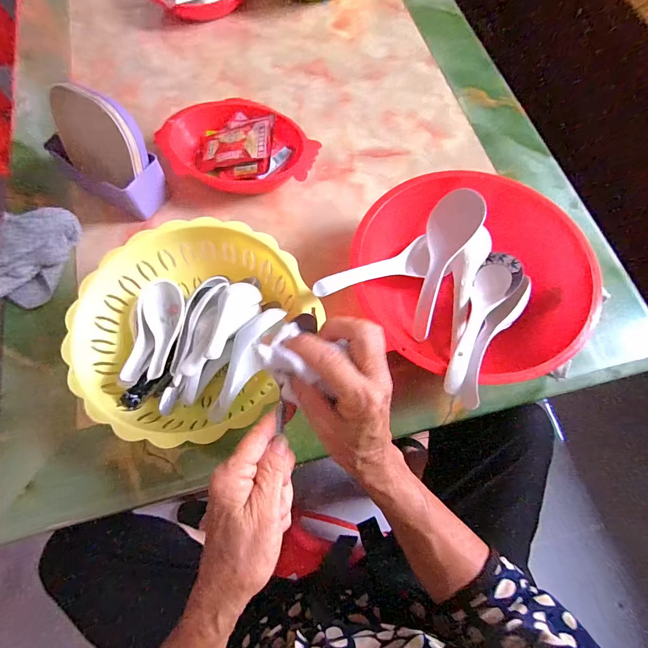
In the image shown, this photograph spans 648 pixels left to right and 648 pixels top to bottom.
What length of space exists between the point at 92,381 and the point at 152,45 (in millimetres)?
626

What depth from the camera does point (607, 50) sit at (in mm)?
839

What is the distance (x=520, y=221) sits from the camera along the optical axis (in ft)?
1.385

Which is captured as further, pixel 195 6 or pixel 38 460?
pixel 195 6

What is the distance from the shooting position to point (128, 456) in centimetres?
37.9

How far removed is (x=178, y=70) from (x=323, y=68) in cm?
24.4

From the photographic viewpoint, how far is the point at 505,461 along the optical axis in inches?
19.09

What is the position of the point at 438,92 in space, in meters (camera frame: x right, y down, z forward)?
(0.180, -0.364, 0.594)

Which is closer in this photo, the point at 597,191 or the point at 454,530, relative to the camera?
the point at 454,530

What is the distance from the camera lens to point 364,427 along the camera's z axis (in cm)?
24.7

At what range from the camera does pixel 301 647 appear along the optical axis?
11.60 inches

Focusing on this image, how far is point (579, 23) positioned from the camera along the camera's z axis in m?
0.897

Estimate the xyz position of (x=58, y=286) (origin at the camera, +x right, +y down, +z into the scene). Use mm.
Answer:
(-340, -47, 458)

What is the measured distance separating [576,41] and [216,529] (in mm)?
1253

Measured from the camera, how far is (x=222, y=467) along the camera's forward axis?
0.768ft

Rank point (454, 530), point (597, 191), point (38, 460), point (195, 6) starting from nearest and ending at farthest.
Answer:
point (454, 530), point (38, 460), point (195, 6), point (597, 191)

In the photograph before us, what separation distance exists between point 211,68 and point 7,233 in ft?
1.400

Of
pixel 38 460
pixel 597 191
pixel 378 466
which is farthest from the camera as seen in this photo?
pixel 597 191

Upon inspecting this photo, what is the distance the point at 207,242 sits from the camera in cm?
43.7

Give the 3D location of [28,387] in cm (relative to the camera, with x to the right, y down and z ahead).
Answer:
(-34.8, 7.5, 41.4)

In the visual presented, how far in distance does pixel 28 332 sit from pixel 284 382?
0.367 meters

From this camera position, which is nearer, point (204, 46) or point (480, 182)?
point (480, 182)

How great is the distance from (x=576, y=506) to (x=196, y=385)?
1.921ft
